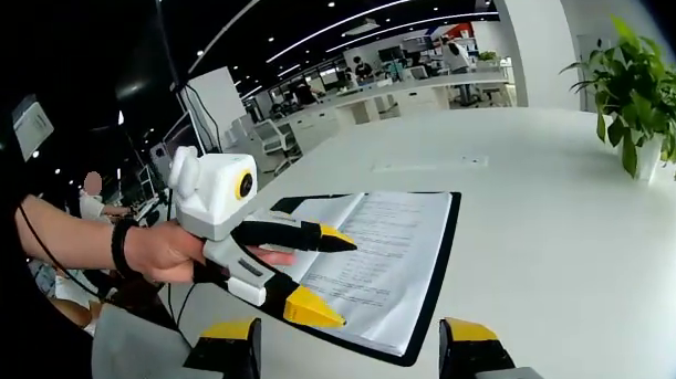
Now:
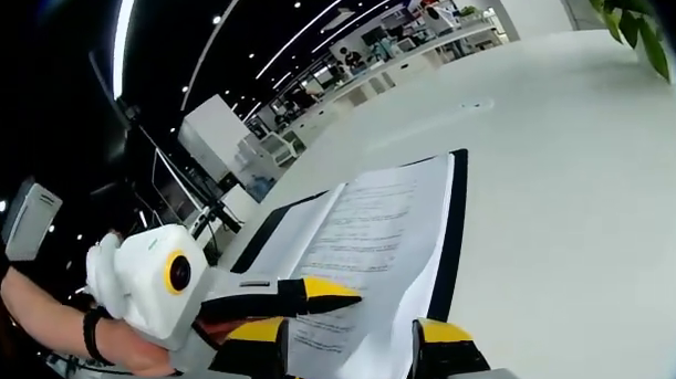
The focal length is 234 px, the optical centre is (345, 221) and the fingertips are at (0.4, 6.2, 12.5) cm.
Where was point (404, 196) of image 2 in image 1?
[413, 214]
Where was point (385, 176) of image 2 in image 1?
[398, 196]
